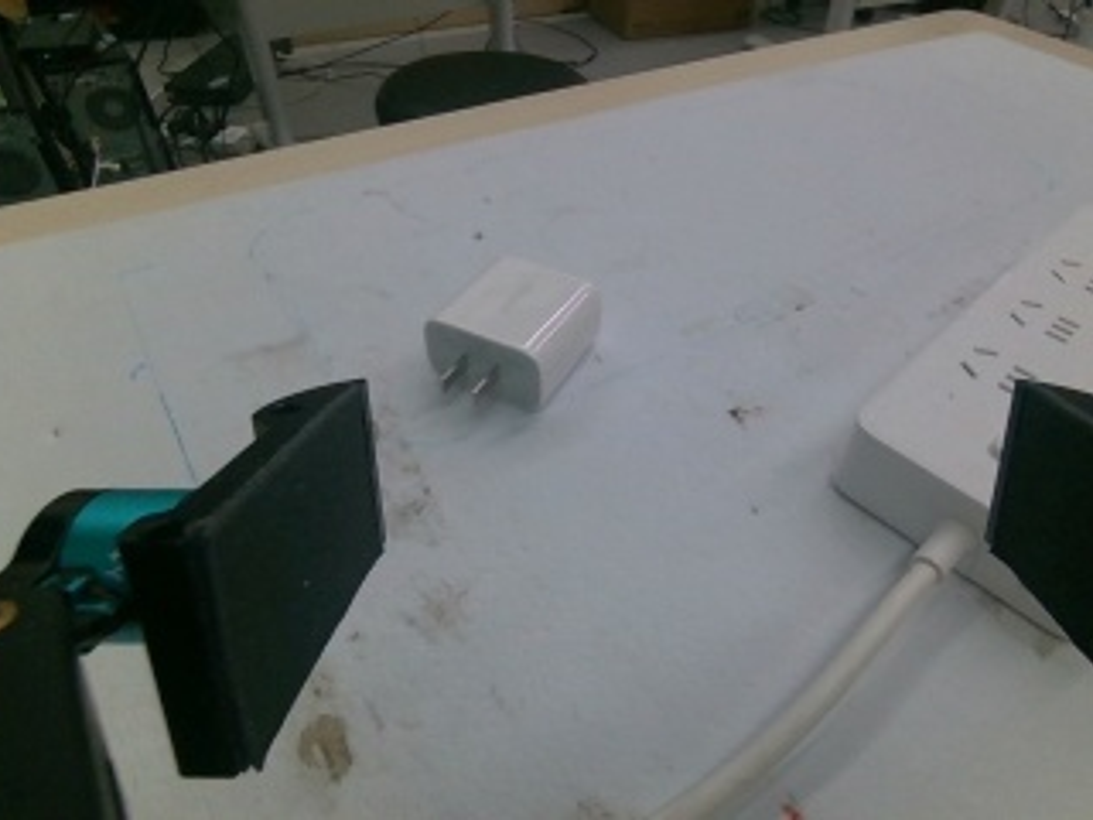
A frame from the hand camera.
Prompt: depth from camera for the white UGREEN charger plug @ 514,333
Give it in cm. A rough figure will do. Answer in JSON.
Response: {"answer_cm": 25}

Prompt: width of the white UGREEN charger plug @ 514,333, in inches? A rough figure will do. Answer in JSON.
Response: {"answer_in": 2}

